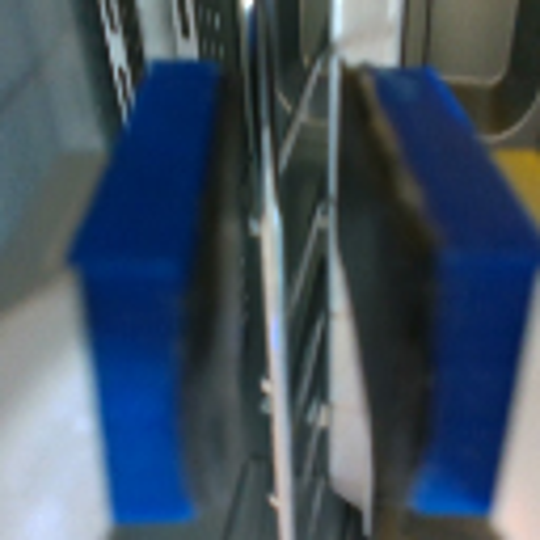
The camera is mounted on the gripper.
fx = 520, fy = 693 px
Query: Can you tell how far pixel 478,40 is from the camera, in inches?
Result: I'd say 11.5 in.
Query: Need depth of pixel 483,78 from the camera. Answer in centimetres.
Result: Its depth is about 29.4 cm.
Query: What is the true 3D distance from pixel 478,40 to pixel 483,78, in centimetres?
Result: Best guess: 1.6 cm.
